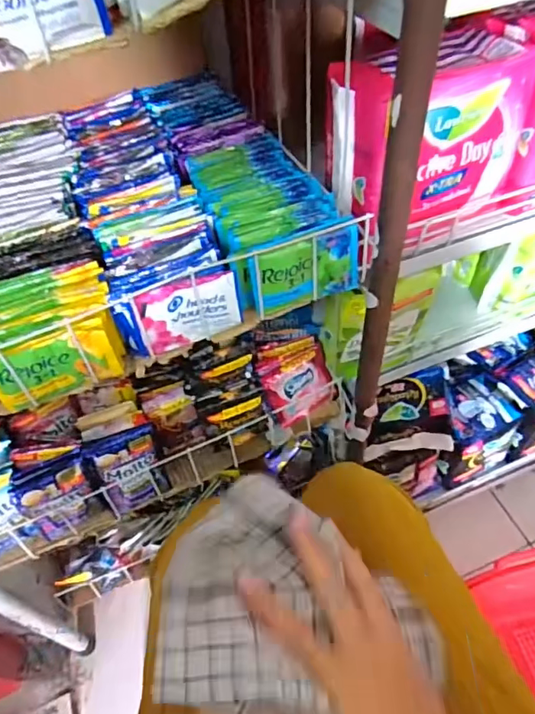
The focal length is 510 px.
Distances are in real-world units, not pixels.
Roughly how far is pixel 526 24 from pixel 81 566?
914 millimetres

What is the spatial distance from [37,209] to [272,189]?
0.743 feet

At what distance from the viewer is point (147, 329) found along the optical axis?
0.417m

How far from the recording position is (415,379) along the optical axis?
0.722 meters

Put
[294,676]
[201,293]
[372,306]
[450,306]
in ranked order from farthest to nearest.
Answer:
[450,306] > [372,306] > [201,293] > [294,676]

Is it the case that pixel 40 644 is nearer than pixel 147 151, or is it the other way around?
pixel 147 151

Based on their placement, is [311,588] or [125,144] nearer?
[311,588]

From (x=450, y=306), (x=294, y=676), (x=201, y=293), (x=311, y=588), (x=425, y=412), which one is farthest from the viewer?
(x=450, y=306)

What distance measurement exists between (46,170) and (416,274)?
16.26 inches

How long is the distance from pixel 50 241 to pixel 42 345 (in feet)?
0.407

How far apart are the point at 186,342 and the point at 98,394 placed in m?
0.227

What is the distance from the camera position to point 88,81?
0.771 meters

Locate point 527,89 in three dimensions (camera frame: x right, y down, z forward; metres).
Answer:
(0.239, -0.246, 0.469)

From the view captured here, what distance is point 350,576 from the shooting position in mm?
321

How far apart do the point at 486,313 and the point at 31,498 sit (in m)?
0.634

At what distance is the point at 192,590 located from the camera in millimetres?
275

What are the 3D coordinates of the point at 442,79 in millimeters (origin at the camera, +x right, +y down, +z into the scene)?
(150, -237, 438)

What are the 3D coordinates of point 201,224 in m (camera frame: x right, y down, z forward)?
(-0.059, -0.119, 0.458)

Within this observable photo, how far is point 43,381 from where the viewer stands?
1.325ft

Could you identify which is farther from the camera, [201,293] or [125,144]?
[125,144]

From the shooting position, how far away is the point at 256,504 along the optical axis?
31.5 cm

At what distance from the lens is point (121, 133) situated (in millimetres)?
567

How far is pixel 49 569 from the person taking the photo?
33.01 inches
